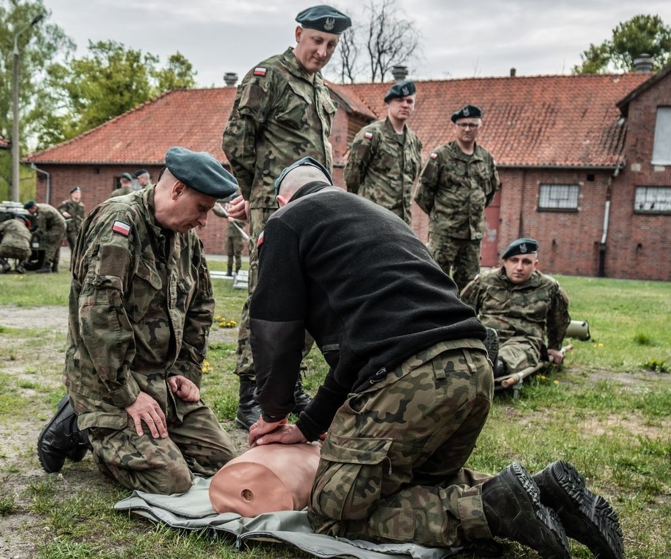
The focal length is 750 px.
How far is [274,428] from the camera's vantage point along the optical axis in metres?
3.46

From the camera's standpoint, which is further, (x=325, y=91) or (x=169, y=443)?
(x=325, y=91)

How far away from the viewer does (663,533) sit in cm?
346

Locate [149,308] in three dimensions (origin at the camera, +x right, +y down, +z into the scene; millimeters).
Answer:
(-956, 151, 3844)

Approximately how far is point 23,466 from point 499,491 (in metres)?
2.54

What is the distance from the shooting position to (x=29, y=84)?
46469mm

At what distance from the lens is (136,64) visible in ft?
144

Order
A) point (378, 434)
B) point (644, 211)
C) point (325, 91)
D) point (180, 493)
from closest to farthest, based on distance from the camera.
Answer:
1. point (378, 434)
2. point (180, 493)
3. point (325, 91)
4. point (644, 211)

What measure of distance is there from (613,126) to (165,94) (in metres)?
20.8

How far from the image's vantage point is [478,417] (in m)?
3.18

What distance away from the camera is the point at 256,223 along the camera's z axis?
5305mm

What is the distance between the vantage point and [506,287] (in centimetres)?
727

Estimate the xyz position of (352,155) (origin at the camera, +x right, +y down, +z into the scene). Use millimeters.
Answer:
(188, -1353, 8172)

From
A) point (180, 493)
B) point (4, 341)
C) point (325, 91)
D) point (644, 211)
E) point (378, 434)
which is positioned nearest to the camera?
point (378, 434)

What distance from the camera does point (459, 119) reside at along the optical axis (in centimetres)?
862

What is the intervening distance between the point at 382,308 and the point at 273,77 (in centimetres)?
287

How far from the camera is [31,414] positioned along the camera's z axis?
5.05 metres

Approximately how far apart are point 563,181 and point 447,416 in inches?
1016

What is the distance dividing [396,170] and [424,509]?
217 inches

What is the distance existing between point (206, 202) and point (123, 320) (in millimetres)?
700

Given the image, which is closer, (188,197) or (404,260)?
(404,260)

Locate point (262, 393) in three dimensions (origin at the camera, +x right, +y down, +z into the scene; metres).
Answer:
(-0.32, 0.50, 3.27)

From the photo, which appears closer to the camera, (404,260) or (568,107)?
(404,260)
